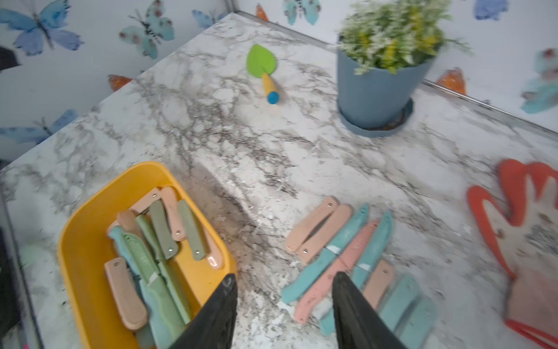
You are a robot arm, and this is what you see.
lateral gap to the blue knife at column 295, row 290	Right: 2cm
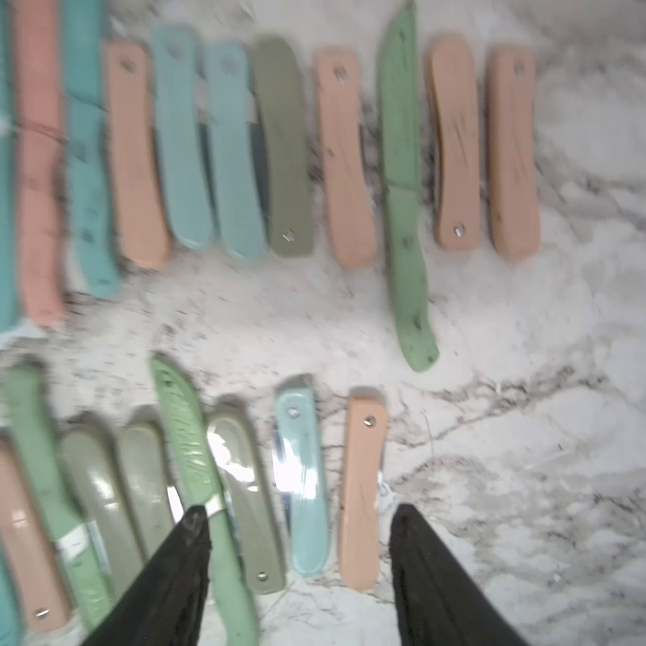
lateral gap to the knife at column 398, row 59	Right: 5cm
